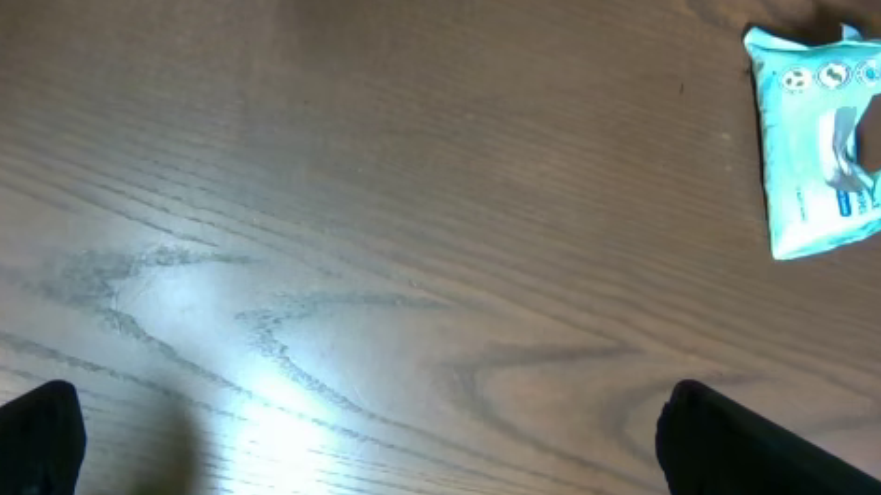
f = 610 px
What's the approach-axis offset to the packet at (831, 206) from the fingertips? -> 22.2 centimetres
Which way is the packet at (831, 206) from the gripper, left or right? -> Right
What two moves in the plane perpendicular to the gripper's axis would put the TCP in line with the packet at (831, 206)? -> Right 25.2 centimetres, down 7.5 centimetres
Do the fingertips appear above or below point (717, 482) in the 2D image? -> Above
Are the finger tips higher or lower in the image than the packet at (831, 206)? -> Lower
